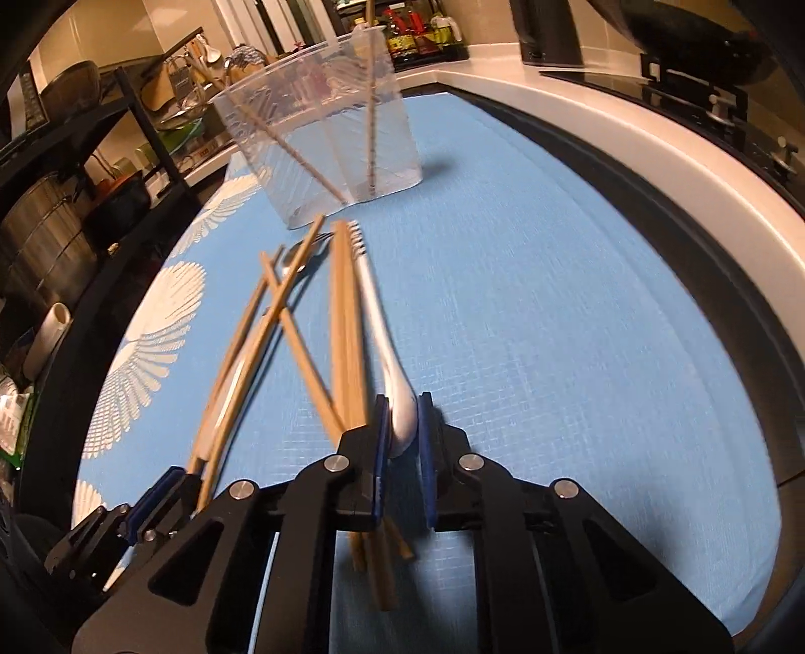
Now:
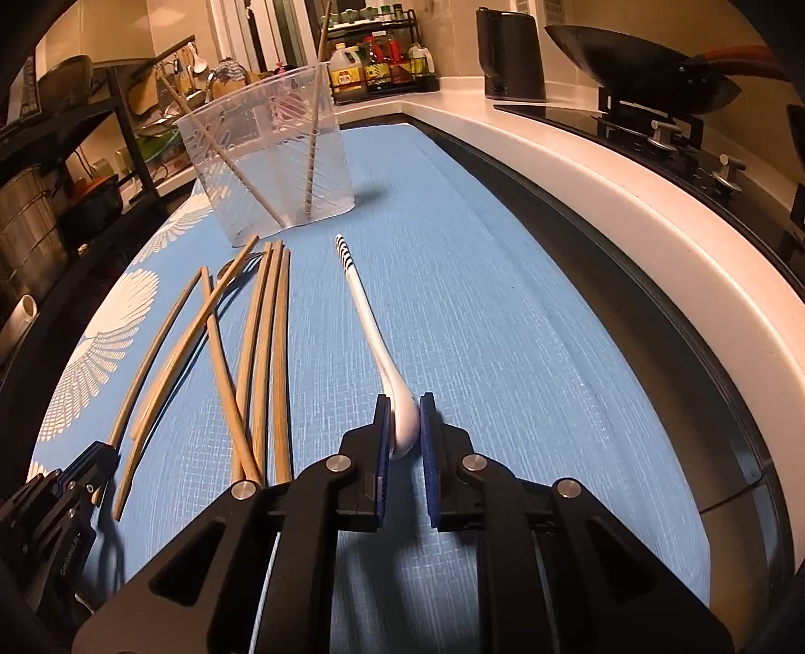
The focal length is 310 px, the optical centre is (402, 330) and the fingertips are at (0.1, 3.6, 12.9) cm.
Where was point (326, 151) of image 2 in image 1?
[388, 119]
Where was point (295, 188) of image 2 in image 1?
[356, 161]
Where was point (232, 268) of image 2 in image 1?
[302, 251]
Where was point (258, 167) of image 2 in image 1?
[313, 140]
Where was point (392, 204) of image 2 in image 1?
[467, 175]
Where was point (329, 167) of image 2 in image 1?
[392, 136]
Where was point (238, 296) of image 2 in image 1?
[311, 283]
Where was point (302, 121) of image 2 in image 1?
[358, 88]
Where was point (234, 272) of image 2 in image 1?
[305, 256]
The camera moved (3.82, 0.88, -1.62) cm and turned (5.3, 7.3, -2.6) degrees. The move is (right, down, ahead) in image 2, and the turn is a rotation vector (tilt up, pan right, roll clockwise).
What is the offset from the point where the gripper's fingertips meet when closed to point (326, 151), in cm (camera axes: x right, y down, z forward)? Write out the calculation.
Match in image 1: (388, 119)
Lens distortion: too large to triangulate
Depth by eye ~ 24.7 cm
Right of the camera ~ -7.0 cm
Down from the camera ~ -16.7 cm
From the fingertips = (right, down, depth) - fingertips = (-7.0, -16.7, 24.7) - (0.1, 3.6, 12.9) = (-7.1, -20.3, 11.8) cm
Between the fingers? no
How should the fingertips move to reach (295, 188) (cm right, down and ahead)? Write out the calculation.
Match in image 1: (356, 161)
Lens distortion: too large to triangulate
Depth by eye ~ 26.4 cm
Right of the camera ~ -10.4 cm
Down from the camera ~ -13.7 cm
From the fingertips = (right, down, depth) - fingertips = (-10.4, -13.7, 26.4) - (0.1, 3.6, 12.9) = (-10.5, -17.3, 13.5) cm
Between the fingers? no
